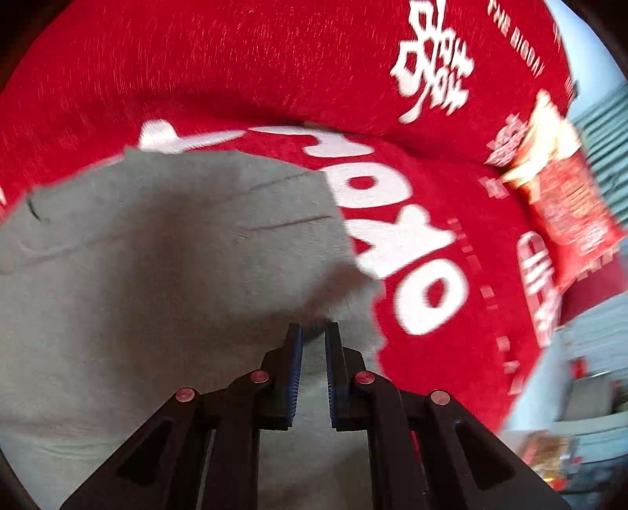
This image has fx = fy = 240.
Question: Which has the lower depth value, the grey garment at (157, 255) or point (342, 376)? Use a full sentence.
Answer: Comparing the grey garment at (157, 255) and point (342, 376), the smaller distance from the camera belongs to point (342, 376).

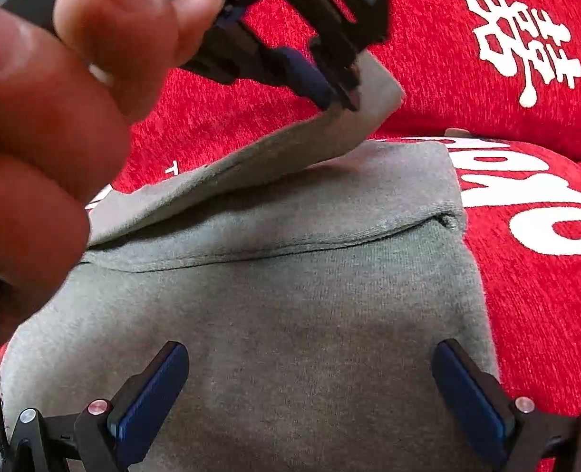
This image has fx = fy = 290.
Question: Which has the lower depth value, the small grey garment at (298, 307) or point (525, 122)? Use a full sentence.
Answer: Comparing the small grey garment at (298, 307) and point (525, 122), the smaller distance from the camera belongs to the small grey garment at (298, 307).

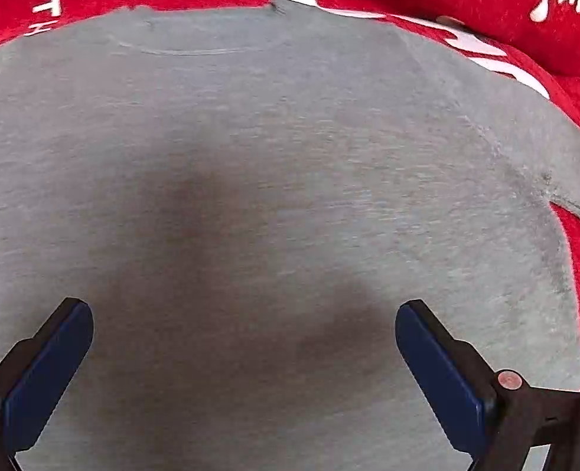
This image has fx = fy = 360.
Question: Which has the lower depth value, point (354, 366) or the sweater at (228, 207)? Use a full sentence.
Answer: Comparing point (354, 366) and the sweater at (228, 207), the smaller distance from the camera belongs to point (354, 366).

